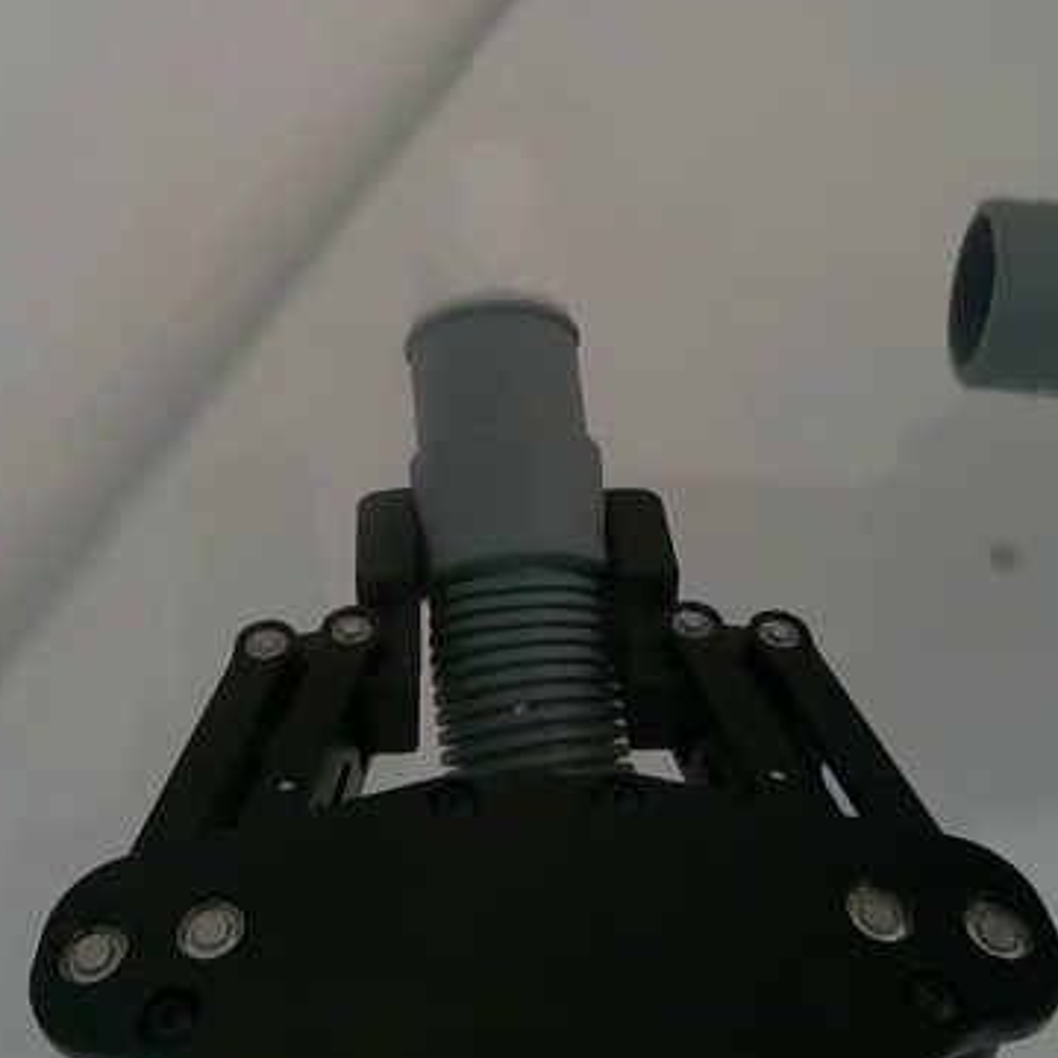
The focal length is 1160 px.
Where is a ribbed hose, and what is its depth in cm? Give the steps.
Location: (521, 650)
Edges: (437, 676), (613, 667)
Apparent span = sqrt((613 - 437)^2 + (676 - 667)^2) = 176 px
Physical span ≈ 2.3 cm
Depth = focal length * physical span / apparent span = 1160 * 2.3 / 176 = 15.2 cm
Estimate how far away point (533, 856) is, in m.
0.102
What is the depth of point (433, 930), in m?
0.095
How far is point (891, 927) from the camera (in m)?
0.096
